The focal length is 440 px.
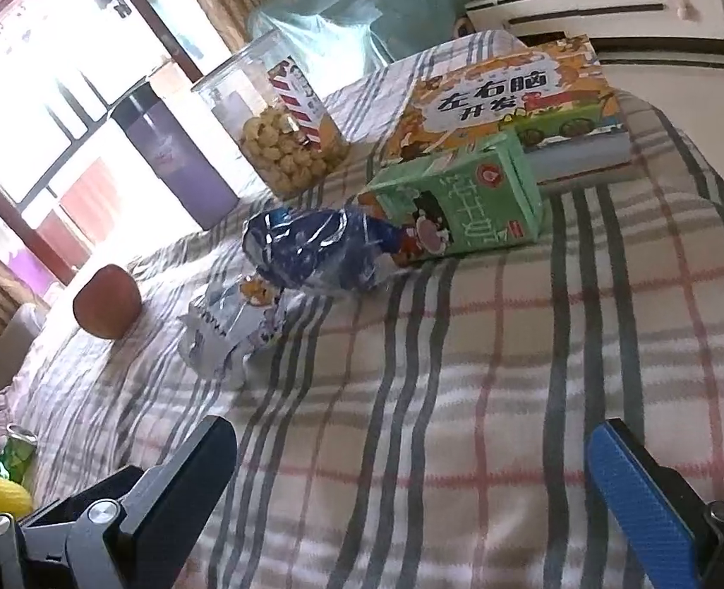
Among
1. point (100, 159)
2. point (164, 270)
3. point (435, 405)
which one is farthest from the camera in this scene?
point (100, 159)

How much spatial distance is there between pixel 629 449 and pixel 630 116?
0.227 metres

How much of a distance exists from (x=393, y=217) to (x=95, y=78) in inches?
152.52

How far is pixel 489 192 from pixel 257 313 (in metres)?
0.141

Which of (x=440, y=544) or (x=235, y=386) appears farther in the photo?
(x=235, y=386)

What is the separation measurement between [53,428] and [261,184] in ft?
1.344

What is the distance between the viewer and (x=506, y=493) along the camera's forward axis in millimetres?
122

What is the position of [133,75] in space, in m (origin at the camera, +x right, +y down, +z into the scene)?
(-1.986, -1.823, 2.985)

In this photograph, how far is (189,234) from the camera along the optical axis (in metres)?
0.553

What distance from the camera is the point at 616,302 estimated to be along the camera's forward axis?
0.142 m

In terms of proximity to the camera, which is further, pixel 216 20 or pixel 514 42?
pixel 216 20

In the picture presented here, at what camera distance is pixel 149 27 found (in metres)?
1.957

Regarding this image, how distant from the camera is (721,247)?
0.123m

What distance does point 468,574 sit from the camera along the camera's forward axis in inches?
4.51

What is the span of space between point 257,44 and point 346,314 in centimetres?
27.7

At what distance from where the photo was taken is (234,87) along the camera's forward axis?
0.358 meters

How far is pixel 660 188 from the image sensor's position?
0.524 feet

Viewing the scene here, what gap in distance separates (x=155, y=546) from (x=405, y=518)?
97mm

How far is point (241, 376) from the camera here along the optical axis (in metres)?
0.234

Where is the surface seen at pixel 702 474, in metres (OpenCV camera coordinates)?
(0.093, 0.051, 0.085)

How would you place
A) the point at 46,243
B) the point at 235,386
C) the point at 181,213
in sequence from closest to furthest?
the point at 235,386, the point at 181,213, the point at 46,243

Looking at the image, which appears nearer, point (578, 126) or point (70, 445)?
point (578, 126)

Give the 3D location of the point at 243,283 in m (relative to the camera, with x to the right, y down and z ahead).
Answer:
(-0.073, -0.007, 0.262)
